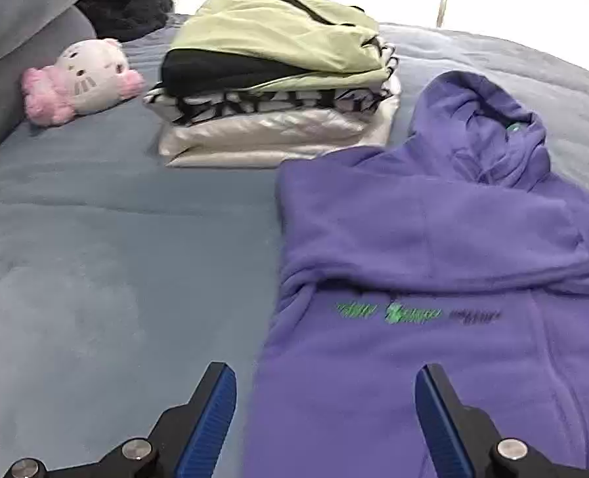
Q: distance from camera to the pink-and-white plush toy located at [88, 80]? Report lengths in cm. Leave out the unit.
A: 67.7
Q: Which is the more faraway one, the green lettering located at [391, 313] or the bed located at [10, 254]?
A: bed
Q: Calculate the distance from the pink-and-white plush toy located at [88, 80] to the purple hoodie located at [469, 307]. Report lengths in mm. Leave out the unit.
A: 754
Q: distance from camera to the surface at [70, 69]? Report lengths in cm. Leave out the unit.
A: 67.2
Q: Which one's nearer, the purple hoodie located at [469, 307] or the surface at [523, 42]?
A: purple hoodie located at [469, 307]
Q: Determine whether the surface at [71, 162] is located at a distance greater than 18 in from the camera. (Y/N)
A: Y.
